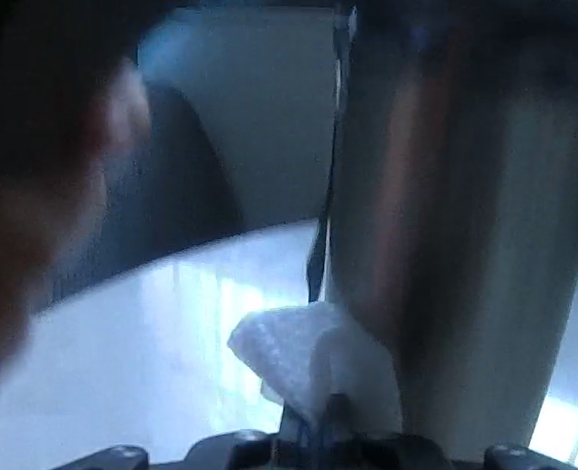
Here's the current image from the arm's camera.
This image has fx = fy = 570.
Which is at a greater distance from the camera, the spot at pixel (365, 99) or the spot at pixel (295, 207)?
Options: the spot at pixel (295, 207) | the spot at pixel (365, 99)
the spot at pixel (295, 207)
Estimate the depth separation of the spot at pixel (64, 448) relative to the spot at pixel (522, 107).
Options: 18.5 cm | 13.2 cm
18.5 cm
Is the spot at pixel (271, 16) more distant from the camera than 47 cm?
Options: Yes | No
Yes
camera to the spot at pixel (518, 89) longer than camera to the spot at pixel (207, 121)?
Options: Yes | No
No
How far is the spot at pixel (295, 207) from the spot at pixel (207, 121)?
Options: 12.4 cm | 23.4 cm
23.4 cm
